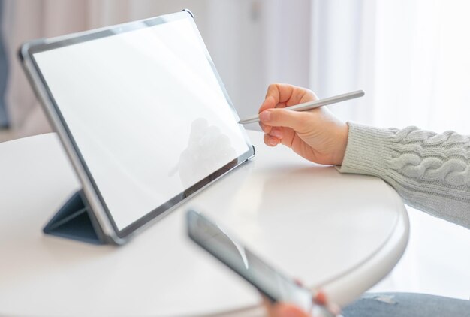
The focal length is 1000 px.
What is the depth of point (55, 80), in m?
0.823
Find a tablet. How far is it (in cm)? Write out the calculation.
Location: (137, 116)
Opposite edges: (79, 33), (191, 193)
Size in pixels = √((191 − 79)² + (193 − 33)²) = 195 px
Actual size ≈ 17.5 cm
Distance from the camera = focal length × actual size / size in pixels = 1000 × 17.5 / 195 = 89.7 cm
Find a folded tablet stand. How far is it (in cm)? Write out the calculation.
Location: (76, 221)
Opposite edges: (56, 212), (106, 239)
Size in pixels = √((106 − 56)² + (239 − 212)²) = 57 px
Actual size ≈ 4.8 cm
Distance from the camera = focal length × actual size / size in pixels = 1000 × 4.8 / 57 = 84.2 cm
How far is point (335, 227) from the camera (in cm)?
85.7
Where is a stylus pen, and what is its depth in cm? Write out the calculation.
Location: (310, 105)
Opposite edges: (238, 122), (363, 92)
Size in pixels = √((363 − 238)² + (122 − 92)²) = 129 px
Actual size ≈ 13.1 cm
Distance from the camera = focal length × actual size / size in pixels = 1000 × 13.1 / 129 = 101.6 cm
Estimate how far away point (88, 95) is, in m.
0.853
